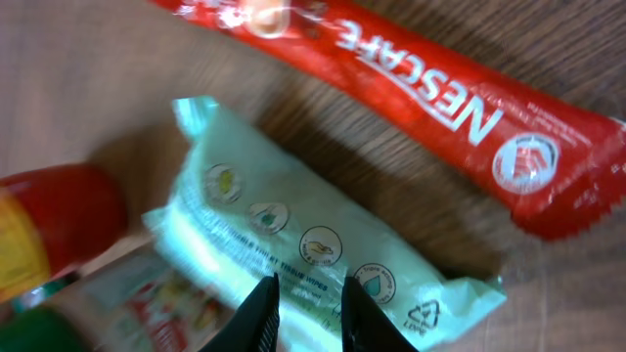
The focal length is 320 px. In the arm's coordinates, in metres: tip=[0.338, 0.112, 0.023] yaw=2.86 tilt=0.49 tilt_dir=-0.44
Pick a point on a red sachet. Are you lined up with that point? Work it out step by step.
Red sachet: pixel (535, 148)
Where the gripper would land: (311, 288)
Error right in the image ≈ 0.049 m
Error up in the image ≈ 0.045 m
Image right, in the arm's axes = (cos(yaw), sin(yaw)) = (cos(2.86), sin(2.86)) = (-0.961, 0.278)
Image up, in the arm's axes = (-sin(yaw), cos(yaw)) = (-0.278, -0.961)
Move = error right · image right + error up · image up = 0.049 · (-0.961, 0.278) + 0.045 · (-0.278, -0.961) = (-0.060, -0.030) m
New position = tip + move = (0.338, 0.112) + (-0.060, -0.030) = (0.278, 0.082) m
Distance to move = √((-0.060)² + (-0.030)²) = 0.067 m
Lined up (within 0.02 m)? 0.067 ≥ 0.02, so no
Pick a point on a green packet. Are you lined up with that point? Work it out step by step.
Green packet: pixel (255, 220)
Where the gripper would land: (311, 288)
Error right in the image ≈ -0.021 m
Error up in the image ≈ 0.017 m
Image right, in the arm's axes = (cos(yaw), sin(yaw)) = (cos(2.86), sin(2.86)) = (-0.961, 0.278)
Image up, in the arm's axes = (-sin(yaw), cos(yaw)) = (-0.278, -0.961)
Move = error right · image right + error up · image up = -0.021 · (-0.961, 0.278) + 0.017 · (-0.278, -0.961) = (0.015, -0.022) m
New position = tip + move = (0.338, 0.112) + (0.015, -0.022) = (0.353, 0.090) m
Distance to move = √(0.015² + (-0.022)²) = 0.027 m
Lined up (within 0.02 m)? 0.027 ≥ 0.02, so no
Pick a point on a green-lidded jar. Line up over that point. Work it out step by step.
Green-lidded jar: pixel (40, 331)
Where the gripper would land: (311, 288)
Error right in the image ≈ -0.101 m
Error up in the image ≈ -0.035 m
Image right, in the arm's axes = (cos(yaw), sin(yaw)) = (cos(2.86), sin(2.86)) = (-0.961, 0.278)
Image up, in the arm's axes = (-sin(yaw), cos(yaw)) = (-0.278, -0.961)
Move = error right · image right + error up · image up = -0.101 · (-0.961, 0.278) + (-0.035) · (-0.278, -0.961) = (0.107, 0.006) m
New position = tip + move = (0.338, 0.112) + (0.107, 0.006) = (0.445, 0.118) m
Distance to move = √(0.107² + 0.006²) = 0.107 m
Lined up before the move (within 0.02 m)? 0.107 ≥ 0.02, so no
